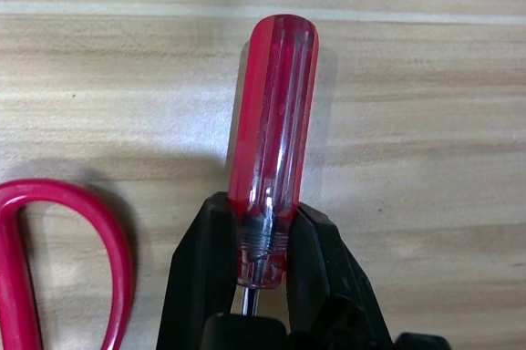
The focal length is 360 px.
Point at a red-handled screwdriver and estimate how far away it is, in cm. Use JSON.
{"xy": [273, 135], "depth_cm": 10.3}
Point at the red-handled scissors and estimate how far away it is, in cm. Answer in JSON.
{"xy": [15, 285], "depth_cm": 11.1}
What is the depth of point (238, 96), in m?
0.117
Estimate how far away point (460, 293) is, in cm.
11.7
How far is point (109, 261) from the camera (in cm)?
11.1
